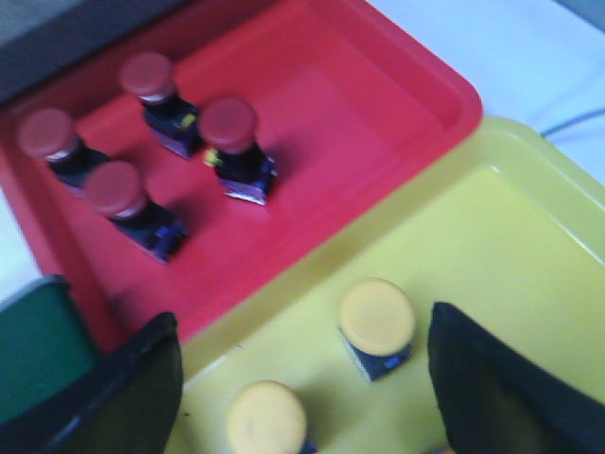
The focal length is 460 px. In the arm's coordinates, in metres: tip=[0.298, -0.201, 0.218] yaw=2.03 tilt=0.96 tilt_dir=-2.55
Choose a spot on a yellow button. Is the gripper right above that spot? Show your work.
Yellow button: pixel (376, 316)
Going straight down, the gripper lands at: (370, 448)
Error right in the picture ~ 0.015 m
Error up in the picture ~ 0.050 m
Picture right, in the arm's axes = (cos(yaw), sin(yaw)) = (cos(2.03), sin(2.03)) = (-0.443, 0.896)
Picture up, in the arm's axes = (-sin(yaw), cos(yaw)) = (-0.896, -0.443)
Move = error right * picture right + error up * picture up = 0.015 * (-0.443, 0.896) + 0.050 * (-0.896, -0.443) = (-0.051, -0.009) m
Target = tip + move = (0.298, -0.201) + (-0.051, -0.009) = (0.247, -0.210) m
Distance to move = sqrt((-0.051)**2 + (-0.009)**2) = 0.052 m
Lined up (within 0.02 m)? 0.052 >= 0.02, so no
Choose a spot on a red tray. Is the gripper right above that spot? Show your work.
Red tray: pixel (357, 108)
Going straight down, the gripper lands at: (370, 448)
Error right in the picture ~ 0.018 m (measured in the arm's xy plane; from this camera angle, the point appears left of the landing spot)
Error up in the picture ~ 0.260 m
Picture right, in the arm's axes = (cos(yaw), sin(yaw)) = (cos(2.03), sin(2.03)) = (-0.443, 0.896)
Picture up, in the arm's axes = (-sin(yaw), cos(yaw)) = (-0.896, -0.443)
Move = error right * picture right + error up * picture up = 0.018 * (-0.443, 0.896) + 0.260 * (-0.896, -0.443) = (-0.241, -0.099) m
Target = tip + move = (0.298, -0.201) + (-0.241, -0.099) = (0.057, -0.300) m
Distance to move = sqrt((-0.241)**2 + (-0.099)**2) = 0.261 m
Lined up (within 0.02 m)? 0.261 >= 0.02, so no
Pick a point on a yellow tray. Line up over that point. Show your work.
Yellow tray: pixel (494, 234)
Going straight down, the gripper lands at: (370, 448)
Error right in the picture ~ 0.103 m
Error up in the picture ~ 0.133 m
Picture right, in the arm's axes = (cos(yaw), sin(yaw)) = (cos(2.03), sin(2.03)) = (-0.443, 0.896)
Picture up, in the arm's axes = (-sin(yaw), cos(yaw)) = (-0.896, -0.443)
Move = error right * picture right + error up * picture up = 0.103 * (-0.443, 0.896) + 0.133 * (-0.896, -0.443) = (-0.165, 0.033) m
Target = tip + move = (0.298, -0.201) + (-0.165, 0.033) = (0.133, -0.168) m
Distance to move = sqrt((-0.165)**2 + 0.033**2) = 0.168 m
Lined up already (within 0.02 m)? 0.168 >= 0.02, so no
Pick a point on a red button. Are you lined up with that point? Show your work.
Red button: pixel (228, 120)
Going straight down, the gripper lands at: (370, 448)
Error right in the picture ~ -0.067 m
Error up in the picture ~ 0.188 m
Picture right, in the arm's axes = (cos(yaw), sin(yaw)) = (cos(2.03), sin(2.03)) = (-0.443, 0.896)
Picture up, in the arm's axes = (-sin(yaw), cos(yaw)) = (-0.896, -0.443)
Move = error right * picture right + error up * picture up = -0.067 * (-0.443, 0.896) + 0.188 * (-0.896, -0.443) = (-0.139, -0.143) m
Target = tip + move = (0.298, -0.201) + (-0.139, -0.143) = (0.159, -0.344) m
Distance to move = sqrt((-0.139)**2 + (-0.143)**2) = 0.199 m
Lined up (within 0.02 m)? 0.199 >= 0.02, so no
